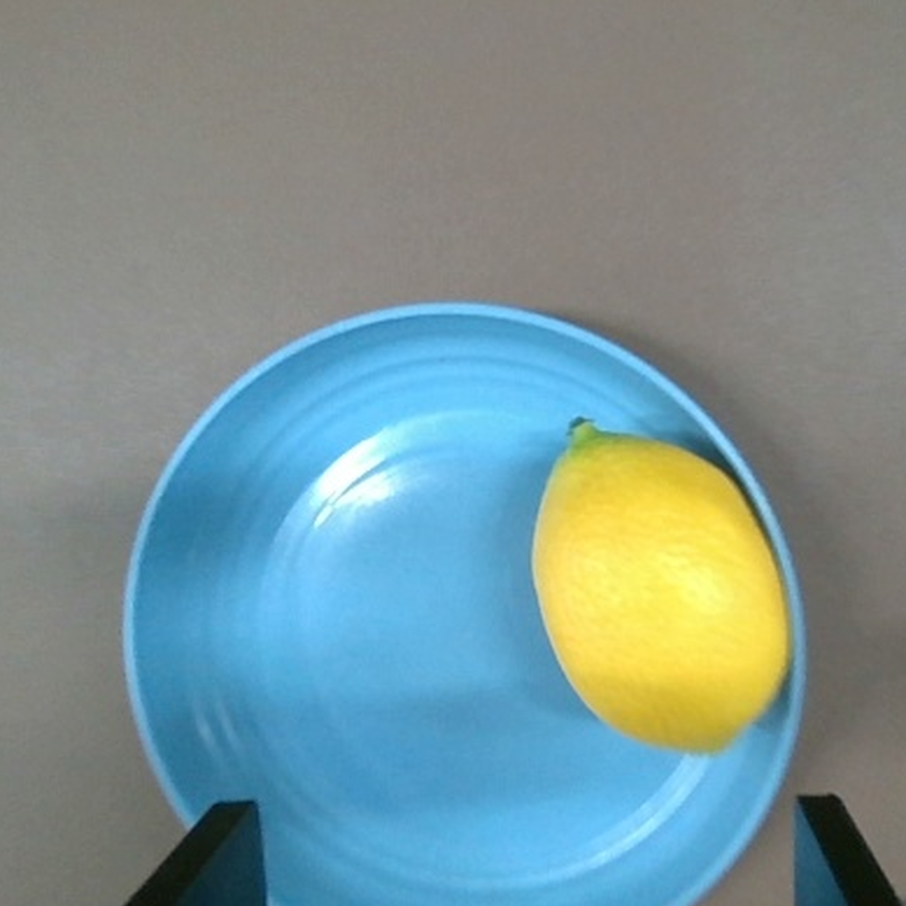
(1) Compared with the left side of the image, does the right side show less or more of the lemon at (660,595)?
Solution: more
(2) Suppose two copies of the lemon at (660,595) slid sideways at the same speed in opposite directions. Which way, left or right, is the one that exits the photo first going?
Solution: right
